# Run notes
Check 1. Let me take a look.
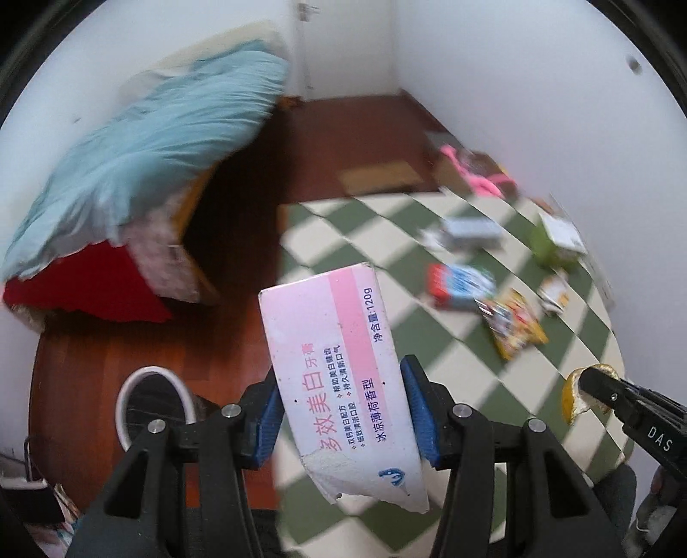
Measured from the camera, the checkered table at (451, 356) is 29 centimeters away.
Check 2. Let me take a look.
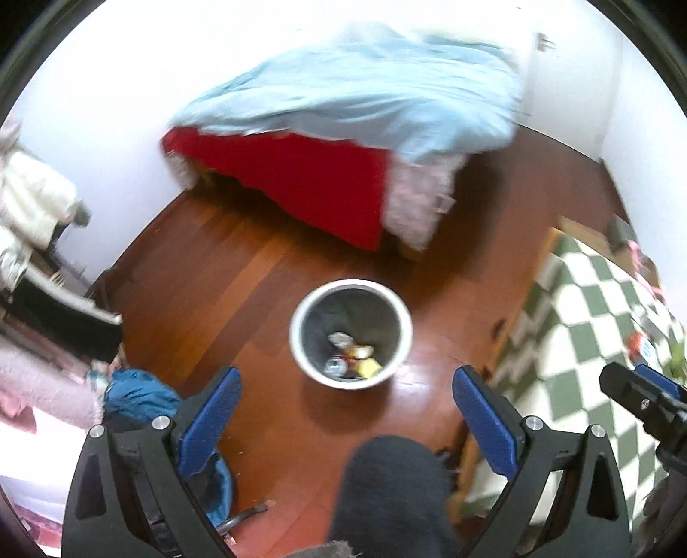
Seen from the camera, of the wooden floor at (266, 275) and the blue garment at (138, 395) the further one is the wooden floor.
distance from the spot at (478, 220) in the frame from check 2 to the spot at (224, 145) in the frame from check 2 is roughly 112 centimeters
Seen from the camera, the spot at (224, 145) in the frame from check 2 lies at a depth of 89 centimeters.
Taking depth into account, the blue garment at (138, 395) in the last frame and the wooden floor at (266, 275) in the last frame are 63 centimeters apart.
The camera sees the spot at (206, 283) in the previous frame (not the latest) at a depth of 75 centimeters.
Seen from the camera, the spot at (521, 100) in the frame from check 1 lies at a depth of 62 centimeters.
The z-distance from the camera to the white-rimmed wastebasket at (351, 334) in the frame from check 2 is 71 centimeters.
